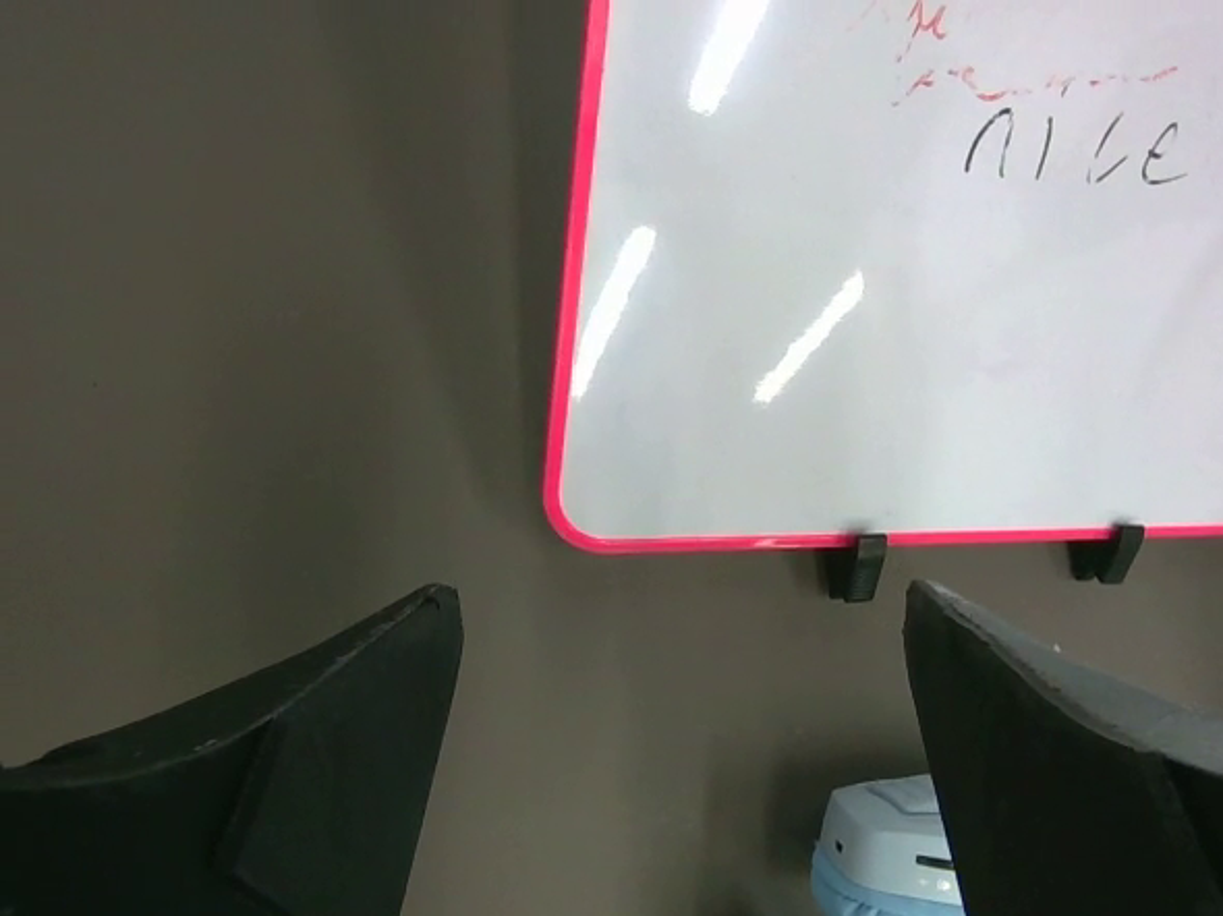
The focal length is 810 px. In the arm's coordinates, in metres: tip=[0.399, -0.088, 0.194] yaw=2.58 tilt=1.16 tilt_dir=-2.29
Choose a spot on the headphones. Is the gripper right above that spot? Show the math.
Headphones: pixel (882, 865)
Going straight down, the gripper lands at: (528, 659)
Offset right in the picture ≈ 0.109 m
Offset up in the picture ≈ -0.068 m
Picture right, in the arm's axes = (cos(yaw), sin(yaw)) = (cos(2.58), sin(2.58)) = (-0.846, 0.533)
Picture up, in the arm's axes = (-sin(yaw), cos(yaw)) = (-0.533, -0.846)
Move = offset right × picture right + offset up × picture up = 0.109 × (-0.846, 0.533) + (-0.068) × (-0.533, -0.846) = (-0.056, 0.116) m
New position = tip + move = (0.399, -0.088) + (-0.056, 0.116) = (0.343, 0.028) m
Distance to move = √((-0.056)² + 0.116²) = 0.129 m
Lined up (within 0.02 m)? 0.129 ≥ 0.02, so no
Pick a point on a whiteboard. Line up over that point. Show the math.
Whiteboard: pixel (960, 270)
Going straight down, the gripper lands at: (528, 659)
Offset right in the picture ≈ 0.131 m
Offset up in the picture ≈ 0.134 m
Picture right, in the arm's axes = (cos(yaw), sin(yaw)) = (cos(2.58), sin(2.58)) = (-0.846, 0.533)
Picture up, in the arm's axes = (-sin(yaw), cos(yaw)) = (-0.533, -0.846)
Move = offset right × picture right + offset up × picture up = 0.131 × (-0.846, 0.533) + 0.134 × (-0.533, -0.846) = (-0.182, -0.044) m
New position = tip + move = (0.399, -0.088) + (-0.182, -0.044) = (0.217, -0.132) m
Distance to move = √((-0.182)² + (-0.044)²) = 0.187 m
Lined up already (within 0.02 m)? 0.187 ≥ 0.02, so no
